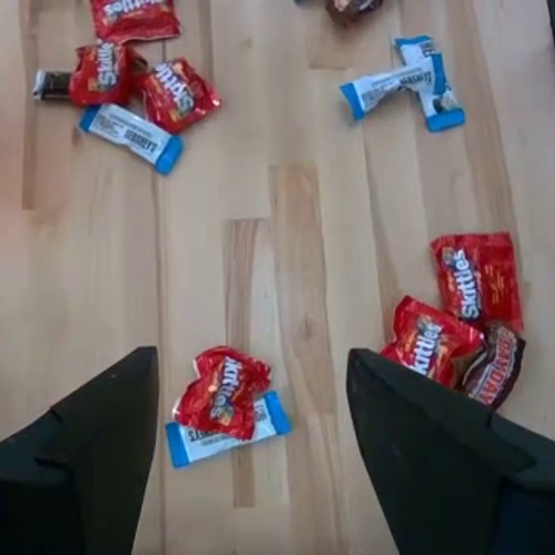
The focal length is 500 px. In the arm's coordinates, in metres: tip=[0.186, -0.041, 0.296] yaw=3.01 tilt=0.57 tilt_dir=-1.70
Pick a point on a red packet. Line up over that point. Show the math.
Red packet: at (219, 389)
Spot straight below the gripper: (226, 389)
Offset right in the image ≈ -0.006 m
Offset up in the image ≈ -0.001 m
Image right, in the arm's axes = (cos(yaw), sin(yaw)) = (cos(3.01), sin(3.01)) = (-0.991, 0.131)
Image up, in the arm's axes = (-sin(yaw), cos(yaw)) = (-0.131, -0.991)
Move = offset right × image right + offset up × image up = -0.006 × (-0.991, 0.131) + (-0.001) × (-0.131, -0.991) = (0.006, 0.000) m
Goal = tip + move = (0.186, -0.041) + (0.006, 0.000) = (0.192, -0.041) m
Distance to move = √(0.006² + 0.000²) = 0.006 m
Lined up already (within 0.02 m)? 0.006 < 0.02, so yes
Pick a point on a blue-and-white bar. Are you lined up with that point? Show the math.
Blue-and-white bar: at (225, 443)
Spot straight below the gripper: (226, 389)
Offset right in the image ≈ -0.002 m
Offset up in the image ≈ -0.042 m
Image right, in the arm's axes = (cos(yaw), sin(yaw)) = (cos(3.01), sin(3.01)) = (-0.991, 0.131)
Image up, in the arm's axes = (-sin(yaw), cos(yaw)) = (-0.131, -0.991)
Move = offset right × image right + offset up × image up = -0.002 × (-0.991, 0.131) + (-0.042) × (-0.131, -0.991) = (0.007, 0.041) m
Goal = tip + move = (0.186, -0.041) + (0.007, 0.041) = (0.193, 0.000) m
Distance to move = √(0.007² + 0.041²) = 0.042 m
Lined up (within 0.02 m)? 0.042 ≥ 0.02, so no
